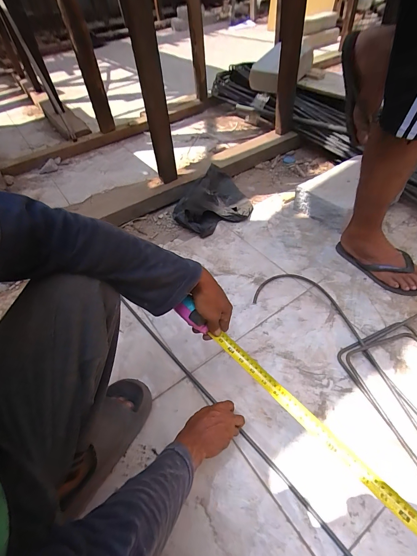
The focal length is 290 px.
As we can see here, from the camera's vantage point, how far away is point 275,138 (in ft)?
4.359

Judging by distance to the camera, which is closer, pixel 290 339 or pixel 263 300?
pixel 290 339

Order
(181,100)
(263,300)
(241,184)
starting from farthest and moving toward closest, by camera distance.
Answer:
(181,100), (241,184), (263,300)

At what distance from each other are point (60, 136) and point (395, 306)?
1941 millimetres

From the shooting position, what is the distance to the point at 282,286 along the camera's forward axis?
819 mm

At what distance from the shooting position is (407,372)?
2.091ft

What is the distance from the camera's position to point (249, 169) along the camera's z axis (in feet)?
4.173

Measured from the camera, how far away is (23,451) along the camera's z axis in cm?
36.6

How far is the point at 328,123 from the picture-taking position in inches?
48.19

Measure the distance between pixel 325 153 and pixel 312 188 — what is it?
0.419 m

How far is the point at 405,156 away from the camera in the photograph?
54.2 cm

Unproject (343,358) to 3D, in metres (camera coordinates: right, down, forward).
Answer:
(0.307, 0.183, 0.659)

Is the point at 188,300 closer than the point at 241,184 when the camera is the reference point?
Yes

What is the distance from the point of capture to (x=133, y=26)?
2.861ft

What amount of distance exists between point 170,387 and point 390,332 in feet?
1.730

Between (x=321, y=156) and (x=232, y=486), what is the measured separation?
1.237m

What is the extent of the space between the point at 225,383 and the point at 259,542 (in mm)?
267

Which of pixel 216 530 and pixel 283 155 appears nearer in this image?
pixel 216 530

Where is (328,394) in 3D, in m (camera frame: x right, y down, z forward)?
(0.255, 0.248, 0.619)

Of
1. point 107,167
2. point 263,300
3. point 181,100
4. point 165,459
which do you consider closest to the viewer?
point 165,459

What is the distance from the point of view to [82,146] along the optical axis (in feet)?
5.267

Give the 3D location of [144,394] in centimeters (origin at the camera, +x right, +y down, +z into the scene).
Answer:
(-13.5, 24.5, 61.3)

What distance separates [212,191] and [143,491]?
0.934 meters
